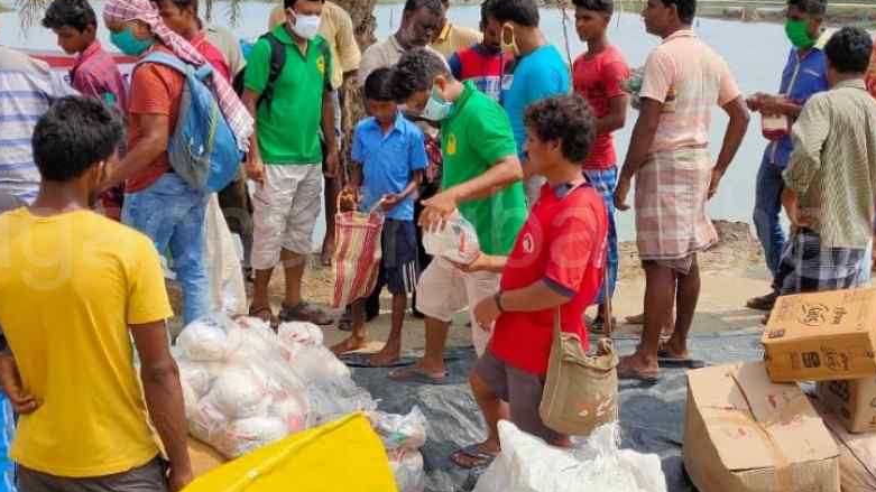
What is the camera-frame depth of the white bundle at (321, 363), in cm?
435.5
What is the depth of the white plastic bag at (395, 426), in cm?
398.0
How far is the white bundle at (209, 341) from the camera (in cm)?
386.9
